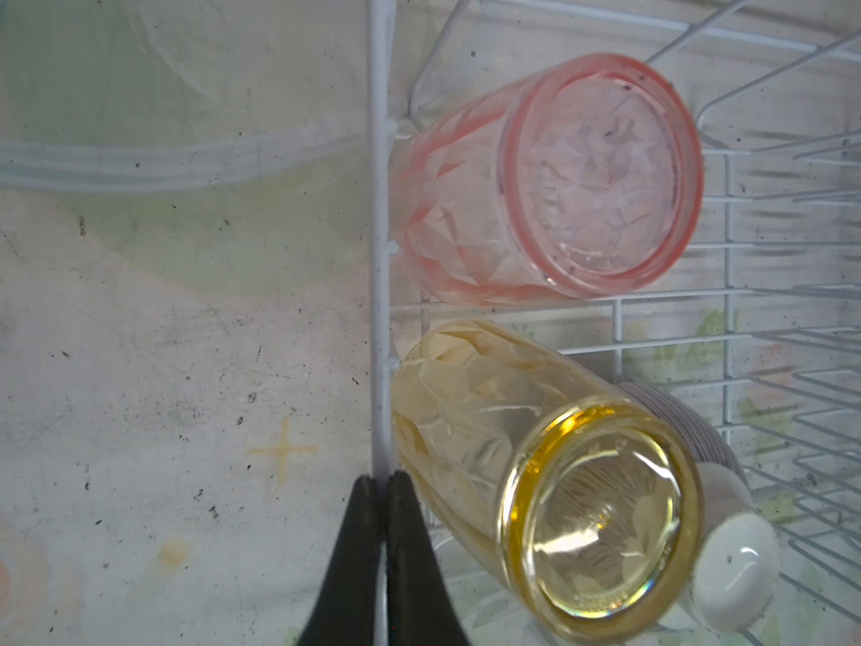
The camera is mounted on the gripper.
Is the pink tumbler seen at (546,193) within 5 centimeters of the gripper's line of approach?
no
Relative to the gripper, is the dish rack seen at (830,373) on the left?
no
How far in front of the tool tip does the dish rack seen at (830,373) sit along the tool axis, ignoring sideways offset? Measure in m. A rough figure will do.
0.17 meters
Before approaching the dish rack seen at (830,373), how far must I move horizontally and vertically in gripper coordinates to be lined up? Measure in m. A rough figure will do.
right by 0.33 meters, down by 0.11 meters
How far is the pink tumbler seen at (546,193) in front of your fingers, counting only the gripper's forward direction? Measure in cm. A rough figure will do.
4 centimeters
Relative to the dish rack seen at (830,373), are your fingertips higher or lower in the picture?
lower
